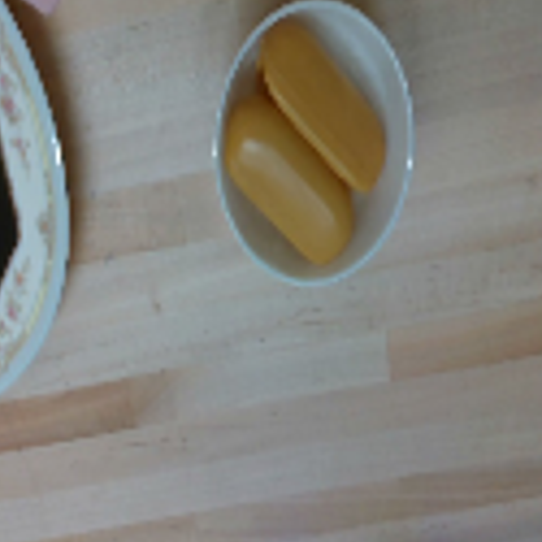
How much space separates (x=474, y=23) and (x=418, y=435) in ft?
0.662

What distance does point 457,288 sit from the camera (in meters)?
0.340

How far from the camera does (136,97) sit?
31.1 centimetres

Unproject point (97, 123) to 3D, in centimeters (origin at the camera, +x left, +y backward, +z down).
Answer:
(10.2, -31.6, -6.5)

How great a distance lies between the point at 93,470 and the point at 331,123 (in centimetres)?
25.0

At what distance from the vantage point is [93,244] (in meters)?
0.337

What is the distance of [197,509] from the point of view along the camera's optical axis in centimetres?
39.3

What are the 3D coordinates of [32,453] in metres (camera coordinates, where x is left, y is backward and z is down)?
(0.167, -0.381, 0.096)

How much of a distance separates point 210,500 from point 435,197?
224 millimetres

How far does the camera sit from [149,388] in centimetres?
36.4

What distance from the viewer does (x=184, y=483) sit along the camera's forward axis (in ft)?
1.268

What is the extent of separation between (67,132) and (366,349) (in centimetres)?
21.1

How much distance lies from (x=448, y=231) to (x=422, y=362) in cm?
6.8

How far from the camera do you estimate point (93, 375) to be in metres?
0.363

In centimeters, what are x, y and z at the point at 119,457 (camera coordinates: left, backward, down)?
(10.6, -37.9, 9.8)

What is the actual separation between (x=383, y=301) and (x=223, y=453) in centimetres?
13.8

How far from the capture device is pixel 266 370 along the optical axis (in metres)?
0.359

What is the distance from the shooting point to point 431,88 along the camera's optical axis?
0.308 meters
